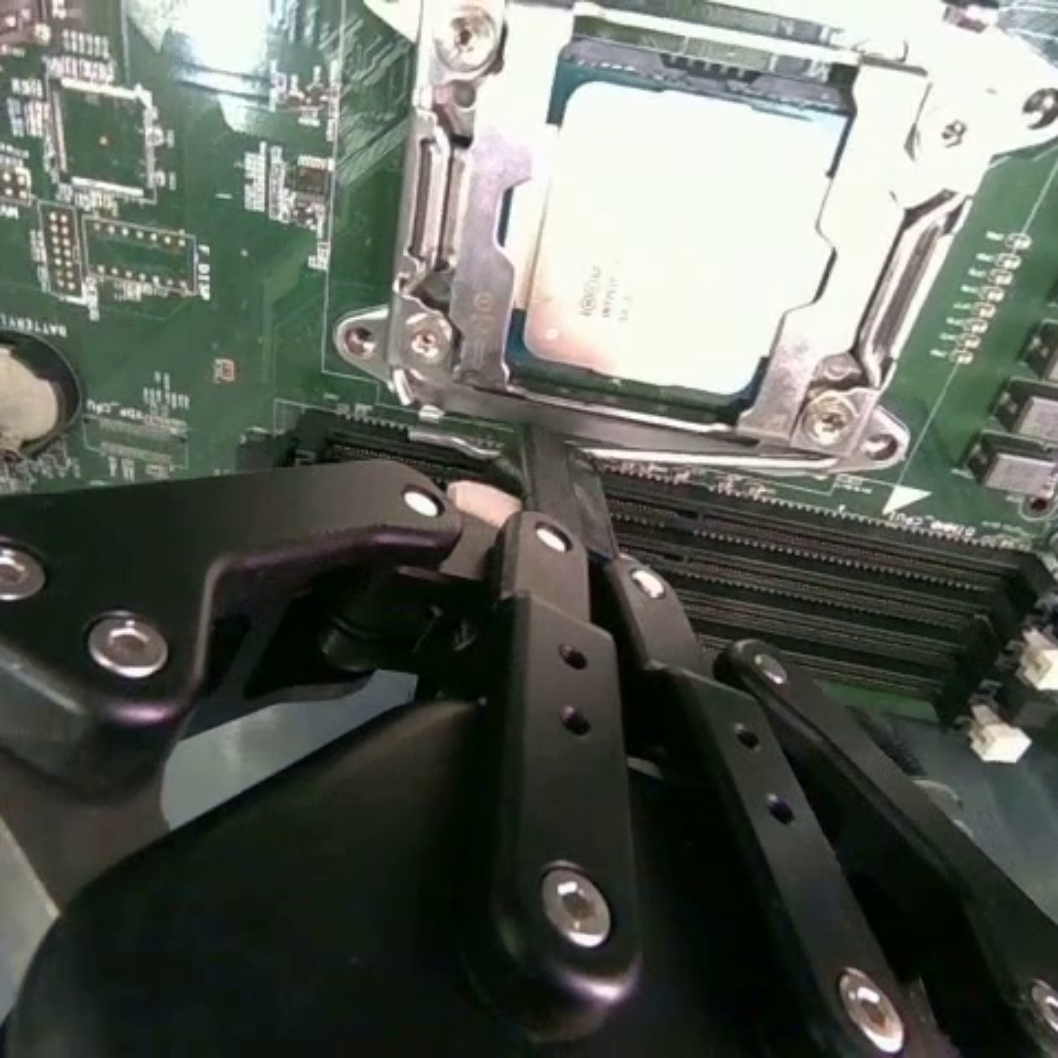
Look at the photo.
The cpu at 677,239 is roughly 4.4 cm across.
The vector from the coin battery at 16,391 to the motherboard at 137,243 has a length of 3.9 cm.
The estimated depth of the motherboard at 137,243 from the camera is 15.3 cm.
